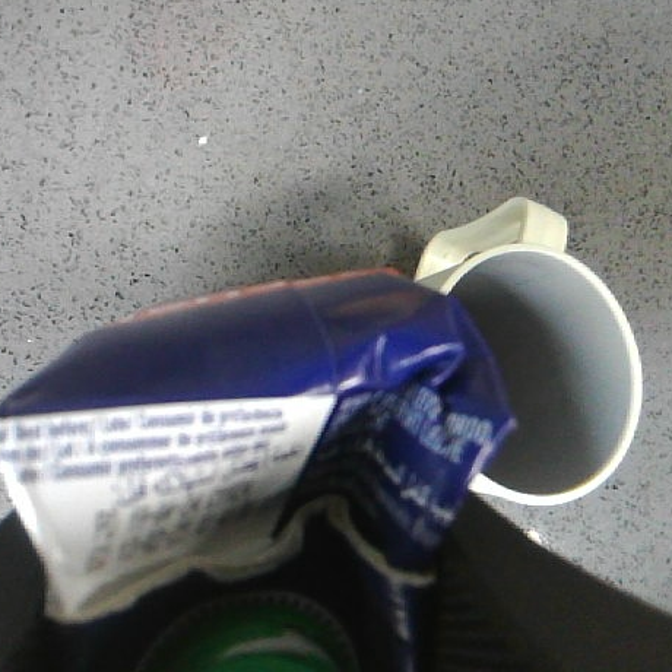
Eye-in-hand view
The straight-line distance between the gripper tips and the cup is 186 mm.
